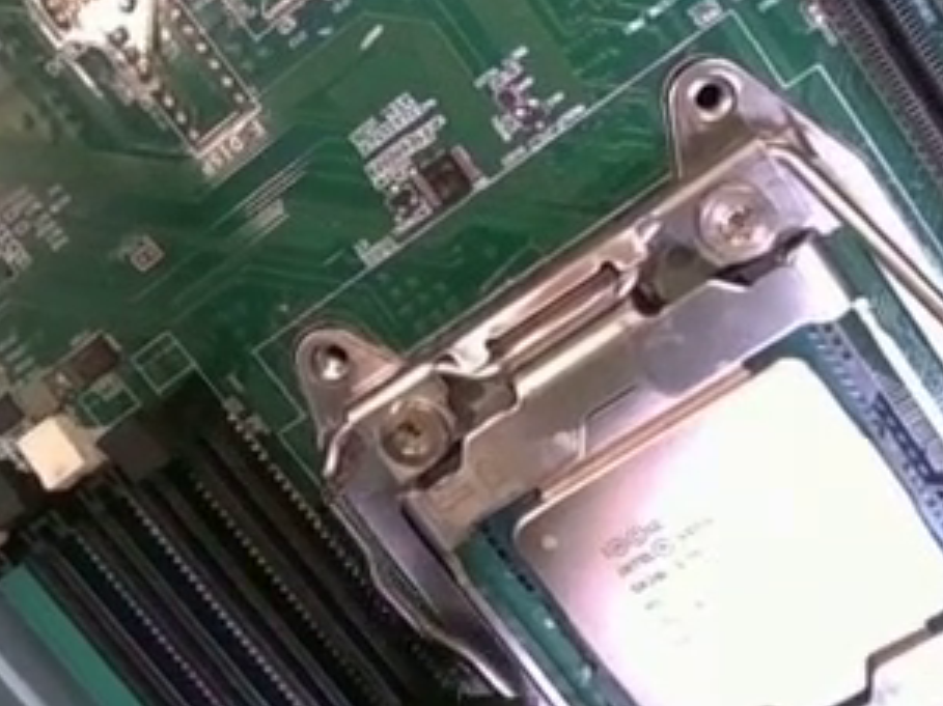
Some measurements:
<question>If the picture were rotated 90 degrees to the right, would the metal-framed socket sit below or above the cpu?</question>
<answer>Above.</answer>
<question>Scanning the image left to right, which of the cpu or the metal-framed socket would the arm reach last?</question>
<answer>The cpu.</answer>
